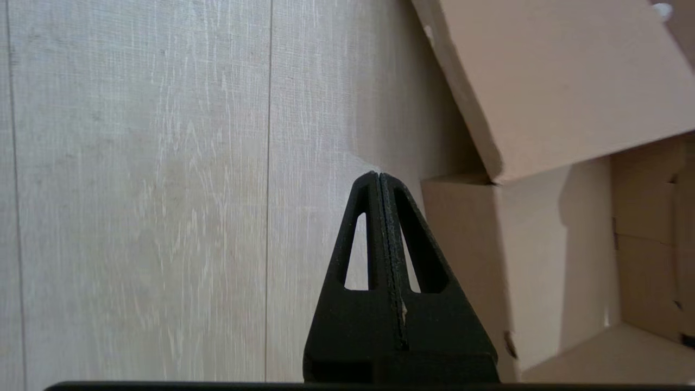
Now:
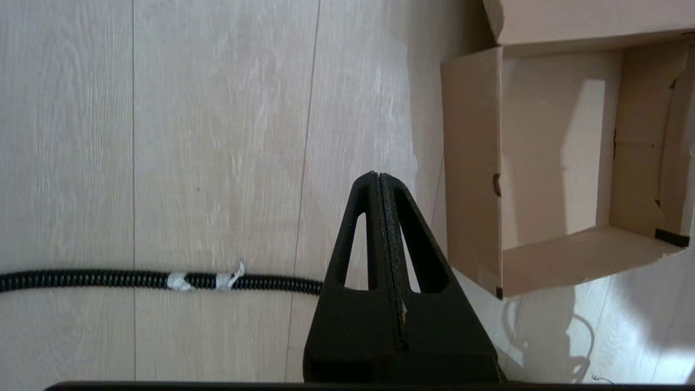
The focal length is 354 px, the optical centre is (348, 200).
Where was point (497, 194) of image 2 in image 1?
[511, 354]
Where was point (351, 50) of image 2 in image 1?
[314, 182]
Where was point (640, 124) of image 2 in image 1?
[642, 217]
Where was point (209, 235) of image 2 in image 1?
out of view
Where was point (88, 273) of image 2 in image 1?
out of view
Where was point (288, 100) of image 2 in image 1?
[241, 253]
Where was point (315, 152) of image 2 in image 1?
[281, 309]
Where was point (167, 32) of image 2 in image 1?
[71, 195]
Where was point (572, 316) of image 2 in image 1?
out of view
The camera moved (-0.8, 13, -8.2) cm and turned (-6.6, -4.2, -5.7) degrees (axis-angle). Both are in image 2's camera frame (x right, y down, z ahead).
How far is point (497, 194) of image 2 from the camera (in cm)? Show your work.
Match in image 1: (511, 354)
Lens distortion: small
Without the rotation = (511, 354) rotated by (6.6, 4.2, 5.7) degrees = (521, 328)
Parallax in y = 328 − 194 = 134 px
Pixels from centre = 328 − 200 = 128 px
Depth = (focal length × move down − pixels from centre × move ahead) ÷ parallax = (354 × 13 − 128 × (-8.2)) ÷ 134 = (4602 − (-1049.6)) ÷ 134 = 5651.6 ÷ 134 = 42.2 cm
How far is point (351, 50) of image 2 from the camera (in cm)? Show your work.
Match in image 1: (314, 182)
Lens distortion: small
Without the rotation = (314, 182) rotated by (6.6, 4.2, 5.7) degrees = (344, 139)
Parallax in y = 139 − 50 = 89 px
Pixels from centre = 139 − 200 = -61 px
Depth = (focal length × move down − pixels from centre × move ahead) ÷ parallax = (354 × 13 − (-61) × (-8.2)) ÷ 89 = (4602 − 500.2) ÷ 89 = 4101.8 ÷ 89 = 46.1 cm
